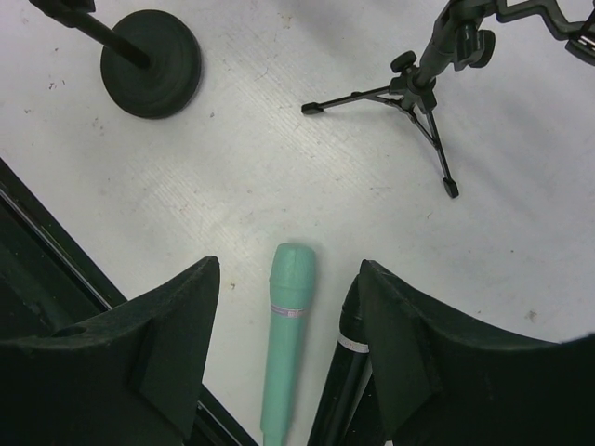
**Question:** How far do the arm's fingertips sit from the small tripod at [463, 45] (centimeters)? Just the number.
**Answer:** 14.5

